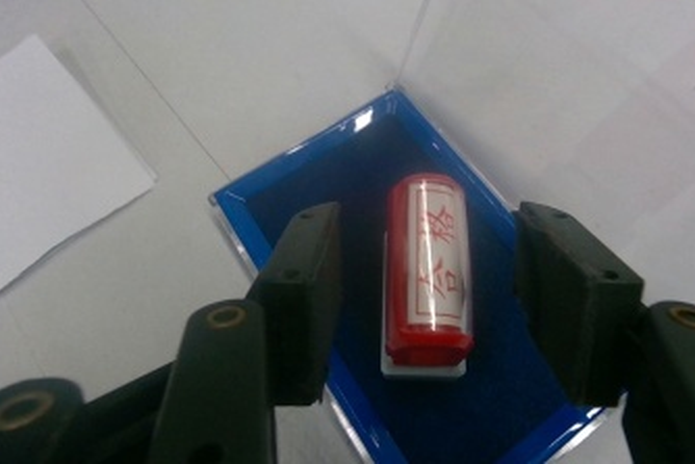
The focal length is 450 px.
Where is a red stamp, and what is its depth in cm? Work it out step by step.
Location: (427, 269)
Edges: (428, 173), (428, 375)
Apparent span = 375 - 173 = 202 px
Actual span ≈ 5.8 cm
Depth = focal length × actual span / apparent span = 450 × 5.8 / 202 = 12.9 cm
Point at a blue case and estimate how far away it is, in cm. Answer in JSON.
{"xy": [292, 177], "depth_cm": 16.6}
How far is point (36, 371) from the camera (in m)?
0.156
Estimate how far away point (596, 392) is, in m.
0.074
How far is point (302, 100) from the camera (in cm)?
20.1
